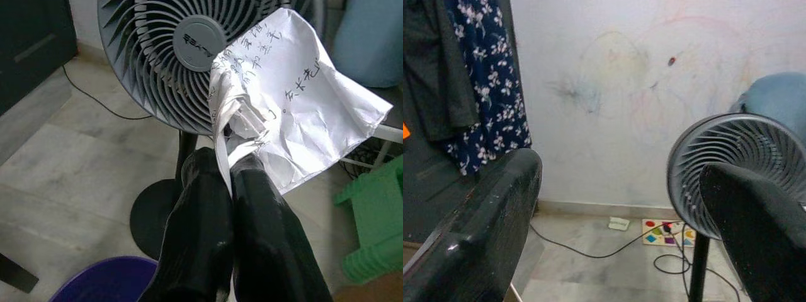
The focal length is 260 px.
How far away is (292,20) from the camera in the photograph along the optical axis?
0.113 m

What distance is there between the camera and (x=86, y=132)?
99.1 cm

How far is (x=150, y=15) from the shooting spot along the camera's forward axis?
302mm

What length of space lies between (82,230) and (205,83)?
0.670m

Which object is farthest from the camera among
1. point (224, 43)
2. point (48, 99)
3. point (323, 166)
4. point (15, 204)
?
point (48, 99)

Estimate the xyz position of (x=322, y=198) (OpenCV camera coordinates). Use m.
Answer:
(0.472, 0.197, 0.996)

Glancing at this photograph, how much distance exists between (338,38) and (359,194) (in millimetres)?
538

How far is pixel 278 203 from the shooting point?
63mm

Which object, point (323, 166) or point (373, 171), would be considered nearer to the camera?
point (323, 166)

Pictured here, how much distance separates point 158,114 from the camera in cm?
37.1

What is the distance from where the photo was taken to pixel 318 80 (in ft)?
0.332

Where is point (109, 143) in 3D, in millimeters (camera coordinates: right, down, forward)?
(-349, -21, 977)

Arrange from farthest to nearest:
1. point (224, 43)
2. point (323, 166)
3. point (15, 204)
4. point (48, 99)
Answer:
1. point (48, 99)
2. point (15, 204)
3. point (224, 43)
4. point (323, 166)

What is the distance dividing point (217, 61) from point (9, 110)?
3.789 feet

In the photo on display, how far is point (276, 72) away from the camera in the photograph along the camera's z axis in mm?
111

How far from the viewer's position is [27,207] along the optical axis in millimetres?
801

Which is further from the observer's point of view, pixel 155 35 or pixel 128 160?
pixel 128 160

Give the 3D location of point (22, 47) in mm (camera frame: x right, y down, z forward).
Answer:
(-668, -378, 957)

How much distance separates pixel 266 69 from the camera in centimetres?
11.3

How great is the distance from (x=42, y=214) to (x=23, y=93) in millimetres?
533

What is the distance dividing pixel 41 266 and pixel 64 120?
0.533 meters

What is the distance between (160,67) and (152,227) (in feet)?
1.931

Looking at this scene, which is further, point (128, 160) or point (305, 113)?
point (128, 160)
